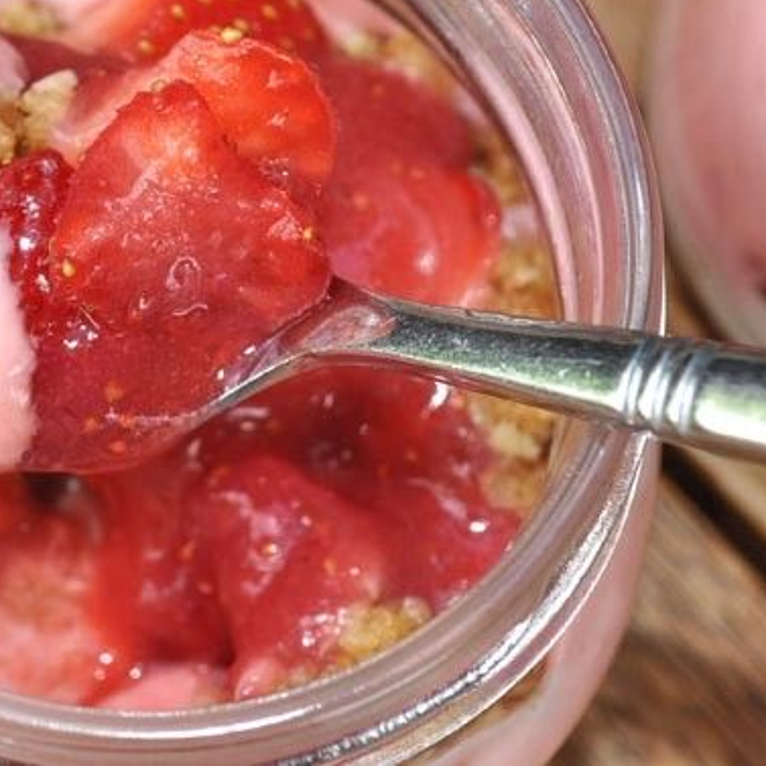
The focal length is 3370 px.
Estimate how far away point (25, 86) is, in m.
0.278
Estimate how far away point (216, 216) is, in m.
0.260
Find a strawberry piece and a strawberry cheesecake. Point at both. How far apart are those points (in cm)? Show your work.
Strawberry piece: at (159, 283), depth ≈ 26.2 cm
Strawberry cheesecake: at (118, 315), depth ≈ 26.3 cm
Difference across the image ≈ 0.4 cm
Depth difference = 26.3 - 26.2 = 0.1 cm
Total distance = sqrt(difference across the image^2 + depth difference^2) = sqrt(0.4^2 + 0.1^2) = 0.4 cm
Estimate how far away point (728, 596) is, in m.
0.326
